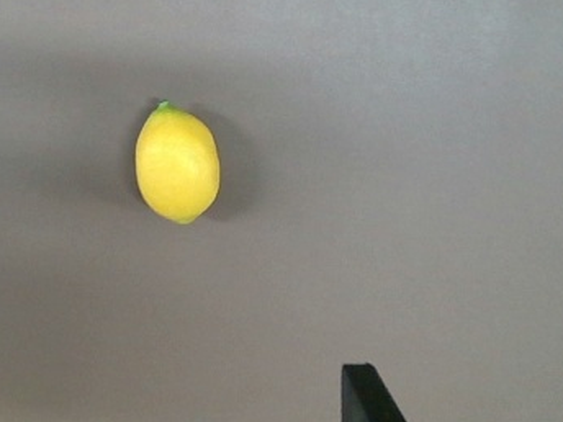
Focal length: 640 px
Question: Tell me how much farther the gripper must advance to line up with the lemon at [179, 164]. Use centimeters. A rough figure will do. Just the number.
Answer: 28

